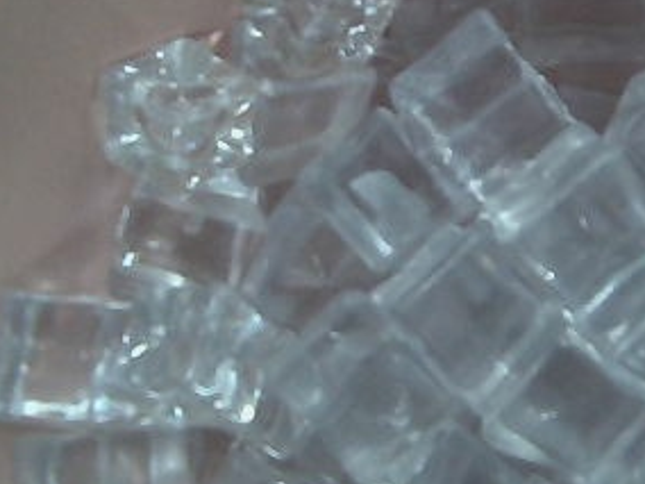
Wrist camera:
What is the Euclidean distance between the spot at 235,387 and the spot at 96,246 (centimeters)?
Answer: My estimate is 3.5 cm.
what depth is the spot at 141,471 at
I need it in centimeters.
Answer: Close to 18.6 cm.
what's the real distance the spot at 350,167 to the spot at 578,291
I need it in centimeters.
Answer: Best guess: 4.3 cm.
